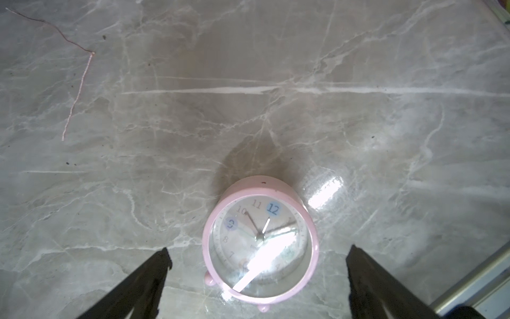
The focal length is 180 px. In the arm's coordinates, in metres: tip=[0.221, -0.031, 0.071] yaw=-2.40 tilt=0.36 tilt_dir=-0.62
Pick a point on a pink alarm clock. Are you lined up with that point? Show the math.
Pink alarm clock: pixel (259, 238)
Spot straight below the gripper: (259, 222)
Gap right in the image ≈ 0.000 m
Gap up in the image ≈ -0.012 m
Image right, in the arm's axes = (cos(yaw), sin(yaw)) = (cos(-2.40), sin(-2.40)) = (-0.737, -0.675)
Image up, in the arm's axes = (-sin(yaw), cos(yaw)) = (0.675, -0.737)
Move = gap right × image right + gap up × image up = 0.000 × (-0.737, -0.675) + (-0.012) × (0.675, -0.737) = (-0.008, 0.009) m
New position = tip + move = (0.221, -0.031) + (-0.008, 0.009) = (0.213, -0.022) m
Length of the move = √((-0.008)² + 0.009²) = 0.012 m
Lined up (within 0.02 m)? 0.012 < 0.02, so yes
